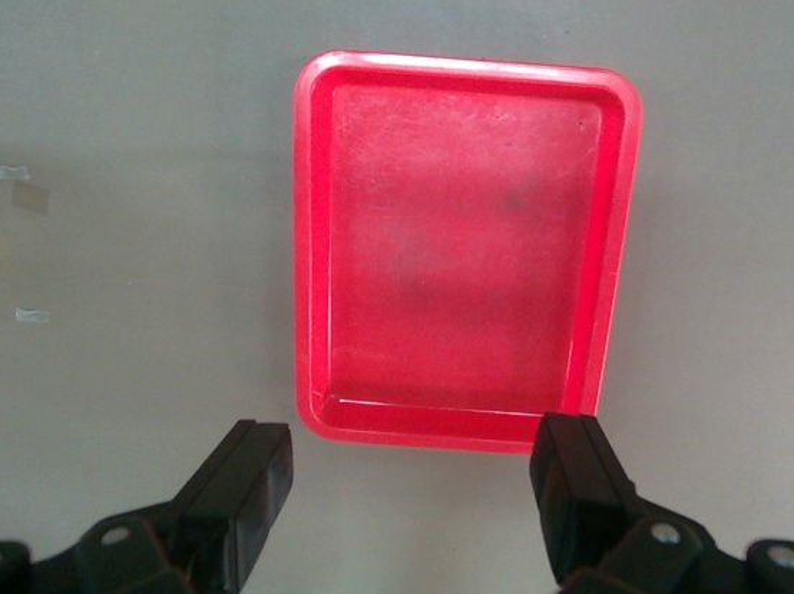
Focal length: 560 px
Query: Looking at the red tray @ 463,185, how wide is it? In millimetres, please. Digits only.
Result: 262
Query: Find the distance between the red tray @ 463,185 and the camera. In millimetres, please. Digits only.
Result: 461
